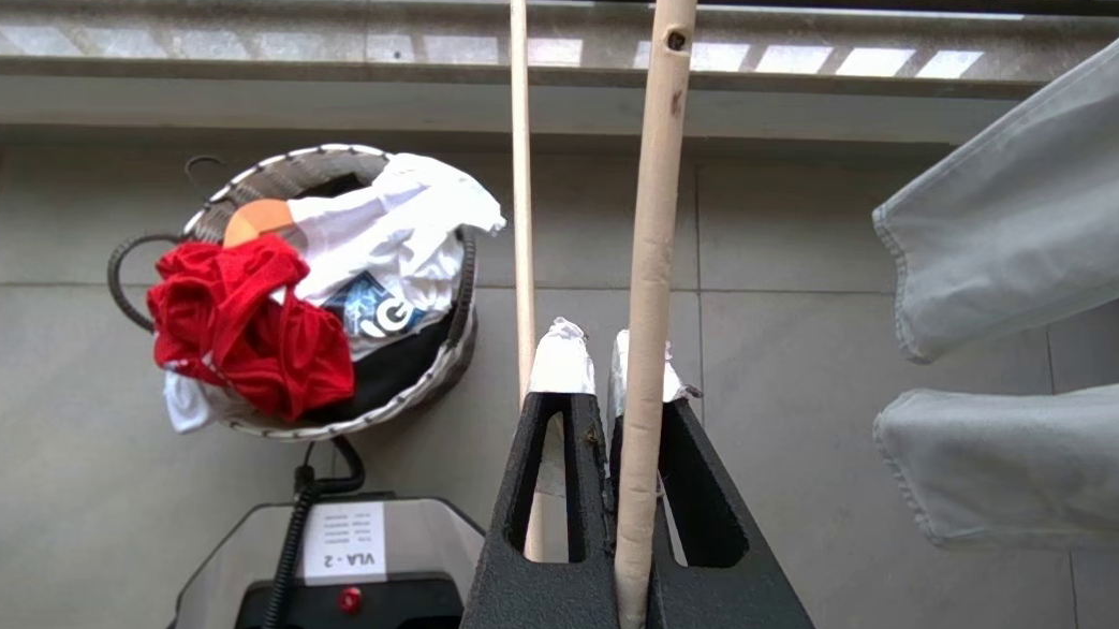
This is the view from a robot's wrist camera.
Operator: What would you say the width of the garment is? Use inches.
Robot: 7.4
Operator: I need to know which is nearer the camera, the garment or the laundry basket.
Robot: garment
